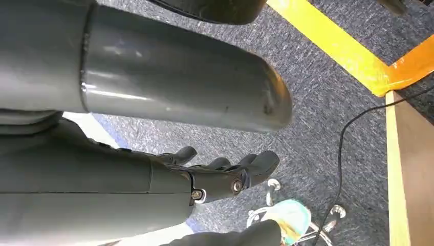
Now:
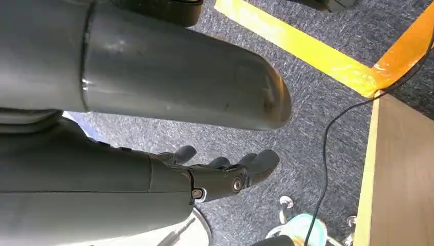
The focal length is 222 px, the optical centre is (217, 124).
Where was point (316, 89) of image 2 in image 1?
[325, 79]
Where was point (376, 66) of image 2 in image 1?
[395, 65]
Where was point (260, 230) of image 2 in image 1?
[243, 206]
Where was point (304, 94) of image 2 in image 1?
[312, 82]
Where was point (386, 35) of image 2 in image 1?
[413, 33]
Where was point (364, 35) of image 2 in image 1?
[390, 29]
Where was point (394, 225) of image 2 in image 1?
out of view
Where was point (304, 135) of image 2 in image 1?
[304, 124]
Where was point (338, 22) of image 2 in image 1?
[366, 10]
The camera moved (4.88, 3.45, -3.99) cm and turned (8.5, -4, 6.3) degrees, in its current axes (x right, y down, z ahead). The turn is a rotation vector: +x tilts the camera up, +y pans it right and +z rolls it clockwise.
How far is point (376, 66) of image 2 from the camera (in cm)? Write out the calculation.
Same point in image 1: (395, 65)
Lens distortion: small
Corrected for the turn = (395, 65) rotated by (-8.5, 4, -6.3) degrees = (409, 76)
Disparity in x = 409 − 376 = 33 px
Pixels from centre = 409 − 217 = 192 px
Depth = (focal length × move right − pixels from centre × move ahead) ÷ disparity = (222 × 4.88 − 192 × (-3.99)) ÷ 33 = (1083.36 − (-766.08)) ÷ 33 = 1849.44 ÷ 33 = 56.0 cm
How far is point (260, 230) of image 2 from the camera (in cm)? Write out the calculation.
Same point in image 1: (243, 206)
Lens distortion: small
Corrected for the turn = (243, 206) rotated by (-8.5, 4, -6.3) degrees = (273, 243)
Disparity in x = 273 − 260 = 13 px
Pixels from centre = 273 − 217 = 56 px
Depth = (focal length × move right − pixels from centre × move ahead) ÷ disparity = (222 × 4.88 − 56 × (-3.99)) ÷ 13 = (1083.36 − (-223.44)) ÷ 13 = 1306.8 ÷ 13 = 100.5 cm
